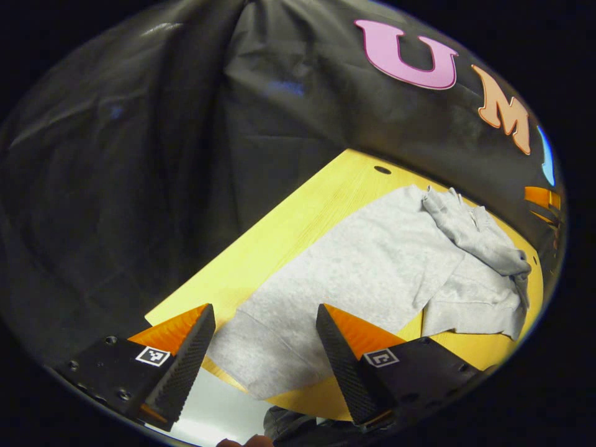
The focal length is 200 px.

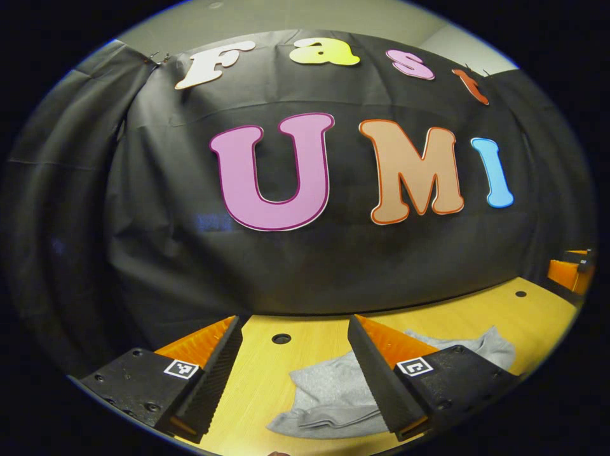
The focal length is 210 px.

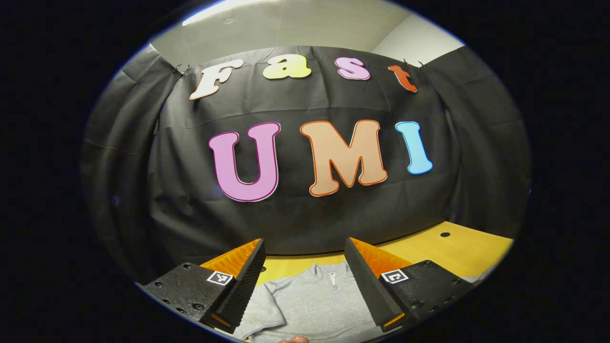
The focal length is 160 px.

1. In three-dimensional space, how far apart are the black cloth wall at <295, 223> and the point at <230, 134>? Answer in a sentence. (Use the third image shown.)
The actual distance between the black cloth wall at <295, 223> and the point at <230, 134> is close to 18.6 inches.
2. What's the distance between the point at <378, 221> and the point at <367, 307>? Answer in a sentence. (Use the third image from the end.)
The distance of the point at <378, 221> from the point at <367, 307> is about 6.2 inches.
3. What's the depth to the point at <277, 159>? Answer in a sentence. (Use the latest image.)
The point at <277, 159> is at a depth of 21.1 inches.
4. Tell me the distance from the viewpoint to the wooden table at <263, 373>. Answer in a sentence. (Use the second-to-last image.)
The image puts the wooden table at <263, 373> at a depth of 12.8 inches.
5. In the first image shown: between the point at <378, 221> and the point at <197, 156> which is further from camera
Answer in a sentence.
Of the point at <378, 221> and the point at <197, 156>, the one with the larger depth is the point at <197, 156>.
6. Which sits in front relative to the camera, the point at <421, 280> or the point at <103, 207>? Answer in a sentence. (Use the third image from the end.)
Comparing the point at <421, 280> with the point at <103, 207>, the nearer to the camera is the point at <421, 280>.
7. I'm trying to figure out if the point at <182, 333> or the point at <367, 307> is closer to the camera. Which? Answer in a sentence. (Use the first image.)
Measured from the camera, the closer of the point at <182, 333> and the point at <367, 307> is the point at <182, 333>.
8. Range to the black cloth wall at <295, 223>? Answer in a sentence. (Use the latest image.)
The black cloth wall at <295, 223> sits 21.8 inches from the camera.
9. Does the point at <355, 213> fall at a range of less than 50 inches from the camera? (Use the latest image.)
Yes.
